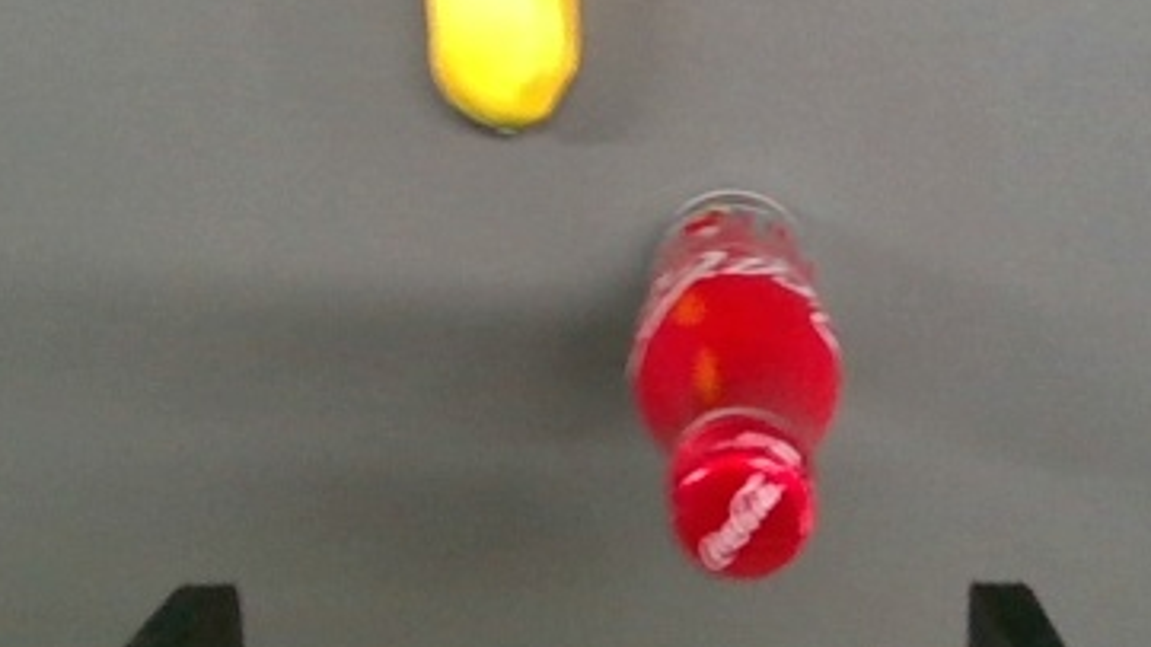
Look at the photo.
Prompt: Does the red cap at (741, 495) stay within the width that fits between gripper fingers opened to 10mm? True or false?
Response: false

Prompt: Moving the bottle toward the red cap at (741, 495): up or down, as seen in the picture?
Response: down

